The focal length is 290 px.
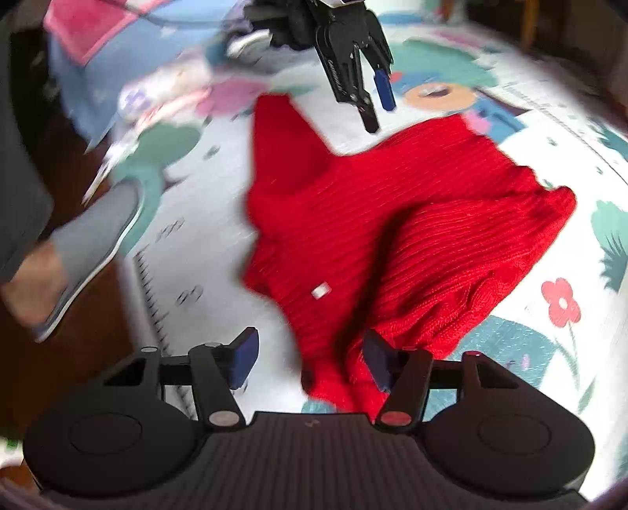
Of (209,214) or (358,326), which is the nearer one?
(358,326)

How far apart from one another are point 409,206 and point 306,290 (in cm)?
13.9

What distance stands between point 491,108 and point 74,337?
0.729 meters

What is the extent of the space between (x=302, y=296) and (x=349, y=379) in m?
0.076

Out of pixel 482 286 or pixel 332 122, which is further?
pixel 332 122

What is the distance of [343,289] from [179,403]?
0.532 feet

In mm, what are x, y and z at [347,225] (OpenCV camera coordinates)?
(38, -37, 276)

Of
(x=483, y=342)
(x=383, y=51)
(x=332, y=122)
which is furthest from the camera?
(x=332, y=122)

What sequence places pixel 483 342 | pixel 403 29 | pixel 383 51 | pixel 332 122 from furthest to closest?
pixel 403 29
pixel 332 122
pixel 383 51
pixel 483 342

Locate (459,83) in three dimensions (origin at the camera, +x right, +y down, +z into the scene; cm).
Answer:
(30.5, -36.4, 44.6)

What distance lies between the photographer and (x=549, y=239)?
0.747 feet

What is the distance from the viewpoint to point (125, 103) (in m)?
0.400

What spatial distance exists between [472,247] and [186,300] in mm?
269

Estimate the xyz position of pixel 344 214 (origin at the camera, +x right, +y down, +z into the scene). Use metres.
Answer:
(0.036, -0.049, 0.283)

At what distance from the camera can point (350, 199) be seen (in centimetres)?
29.1

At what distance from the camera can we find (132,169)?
39.9cm

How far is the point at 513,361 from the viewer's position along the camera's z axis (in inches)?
7.59

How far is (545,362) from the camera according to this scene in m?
0.184

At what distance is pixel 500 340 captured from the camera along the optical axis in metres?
0.205

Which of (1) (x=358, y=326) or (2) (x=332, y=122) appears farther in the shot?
(2) (x=332, y=122)

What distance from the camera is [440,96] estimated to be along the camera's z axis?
0.417 m

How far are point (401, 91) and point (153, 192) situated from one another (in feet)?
1.429

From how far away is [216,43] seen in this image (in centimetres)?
56.1
